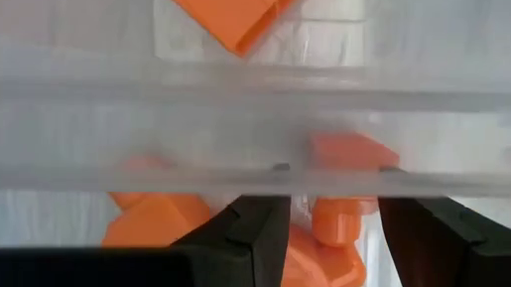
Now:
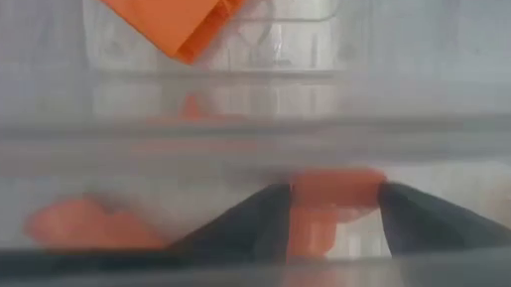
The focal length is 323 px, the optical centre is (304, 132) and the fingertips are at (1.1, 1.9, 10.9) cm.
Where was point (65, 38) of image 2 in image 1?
[138, 33]
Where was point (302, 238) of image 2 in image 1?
[329, 228]
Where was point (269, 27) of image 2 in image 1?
[310, 27]
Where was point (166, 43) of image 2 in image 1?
[226, 40]
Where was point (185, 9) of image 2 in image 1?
[243, 12]
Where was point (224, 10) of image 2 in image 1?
[274, 11]
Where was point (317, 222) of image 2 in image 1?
[344, 214]
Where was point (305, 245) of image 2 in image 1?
[331, 235]
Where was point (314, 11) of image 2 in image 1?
[352, 13]
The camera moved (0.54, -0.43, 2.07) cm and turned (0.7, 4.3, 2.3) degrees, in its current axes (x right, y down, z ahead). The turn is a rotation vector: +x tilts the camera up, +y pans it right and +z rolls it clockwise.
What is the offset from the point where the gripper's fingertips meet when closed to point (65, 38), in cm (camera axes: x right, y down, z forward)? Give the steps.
Match in image 1: (138, 33)
Lens distortion: small
With the camera's turn undone = (138, 33) rotated by (-0.7, -4.3, -2.3) degrees = (103, 41)
Disparity in x = 103 - 65 = 38 px
Pixels from centre = 103 - 304 = -201 px
Depth = (focal length * move right - pixels from centre * move ahead) / disparity = (323 * 0.54 - (-201) * 2.07) / 38 = (174.42 - (-416.07)) / 38 = 590.49 / 38 = 15.5 cm
Right of the camera ~ -11.6 cm
Down from the camera ~ -4.6 cm
From the fingertips = (right, down, depth) - fingertips = (-11.6, -4.6, 15.5) - (1.1, 1.9, 10.9) = (-12.7, -6.5, 4.6) cm
Between the fingers? no
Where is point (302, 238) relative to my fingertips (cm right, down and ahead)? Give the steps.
Match in image 1: (329, 228)
Lens distortion: small
With the camera's turn undone = (329, 228) rotated by (-0.7, -4.3, -2.3) degrees = (309, 231)
Disparity in x = 309 - 302 = 7 px, too small to triangulate
Depth by eye ~ 15.0 cm
Right of the camera = (x - centre x) * depth / focal length = (302 - 304) * 15.0 / 323 = -0.1 cm
Down from the camera = (y - centre y) * depth / focal length = (238 - 132) * 15.0 / 323 = 4.9 cm
From the fingertips = (right, down, depth) - fingertips = (-0.1, 4.9, 15.0) - (1.1, 1.9, 10.9) = (-1.2, 3.0, 4.1) cm
Between the fingers? no
